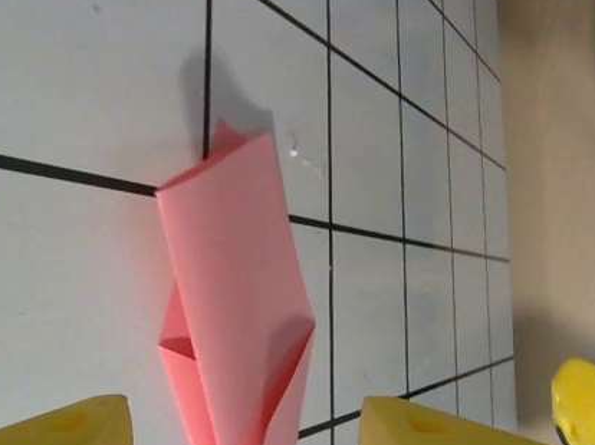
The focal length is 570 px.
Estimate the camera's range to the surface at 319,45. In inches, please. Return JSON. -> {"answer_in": 12.0}
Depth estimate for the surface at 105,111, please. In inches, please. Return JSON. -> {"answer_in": 7.0}
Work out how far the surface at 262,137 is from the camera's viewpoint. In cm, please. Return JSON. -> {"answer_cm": 24.9}
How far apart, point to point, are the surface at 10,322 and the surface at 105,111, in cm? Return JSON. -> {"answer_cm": 7.3}
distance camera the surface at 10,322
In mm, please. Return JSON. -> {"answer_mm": 147}
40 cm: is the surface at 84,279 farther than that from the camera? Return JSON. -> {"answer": false}
